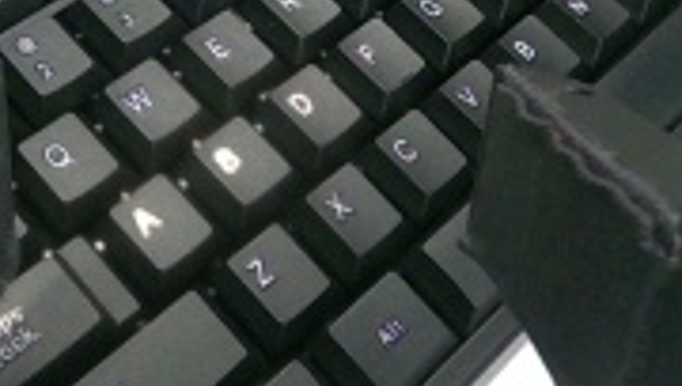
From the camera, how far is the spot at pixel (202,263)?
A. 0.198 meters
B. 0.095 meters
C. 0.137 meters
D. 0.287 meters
C
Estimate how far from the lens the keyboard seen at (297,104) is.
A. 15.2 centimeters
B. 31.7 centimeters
A
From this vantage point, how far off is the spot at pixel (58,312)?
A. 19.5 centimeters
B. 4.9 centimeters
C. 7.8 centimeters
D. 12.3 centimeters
D
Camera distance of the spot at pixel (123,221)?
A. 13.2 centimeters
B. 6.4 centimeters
A
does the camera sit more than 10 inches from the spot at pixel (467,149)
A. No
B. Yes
A
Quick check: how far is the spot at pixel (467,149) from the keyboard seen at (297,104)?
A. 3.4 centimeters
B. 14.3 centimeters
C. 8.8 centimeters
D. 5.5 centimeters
A
